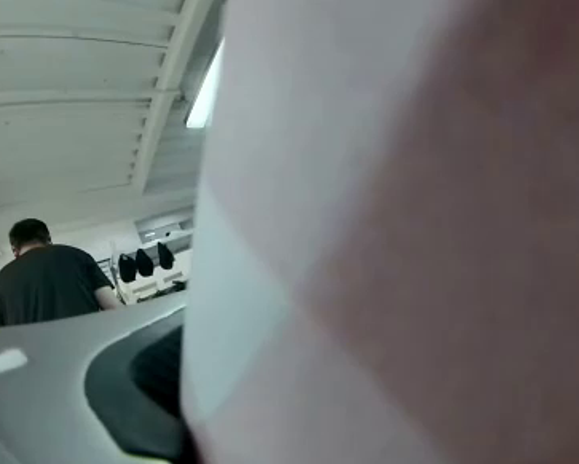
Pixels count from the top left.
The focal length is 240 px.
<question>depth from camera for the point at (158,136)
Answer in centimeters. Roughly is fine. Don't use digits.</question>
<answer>one hundred ninety-six centimetres</answer>
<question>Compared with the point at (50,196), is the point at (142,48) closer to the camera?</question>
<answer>yes</answer>
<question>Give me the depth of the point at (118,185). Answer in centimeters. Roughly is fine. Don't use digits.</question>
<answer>two hundred fifty-two centimetres</answer>
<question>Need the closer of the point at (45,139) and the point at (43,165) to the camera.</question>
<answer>the point at (45,139)</answer>
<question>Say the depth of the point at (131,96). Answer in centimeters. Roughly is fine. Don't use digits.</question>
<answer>one hundred fifty-three centimetres</answer>
